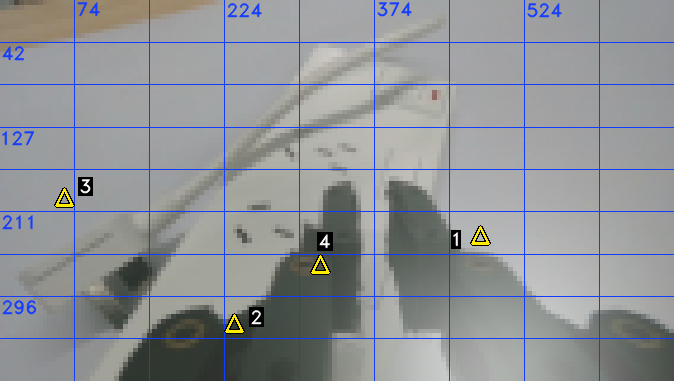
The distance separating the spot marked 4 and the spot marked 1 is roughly 0.122 m.
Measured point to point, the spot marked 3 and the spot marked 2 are 0.148 m apart.
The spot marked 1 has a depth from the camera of 0.168 m.
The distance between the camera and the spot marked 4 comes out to 0.071 m.
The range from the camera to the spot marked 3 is 0.162 m.
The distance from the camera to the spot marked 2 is 0.066 m.
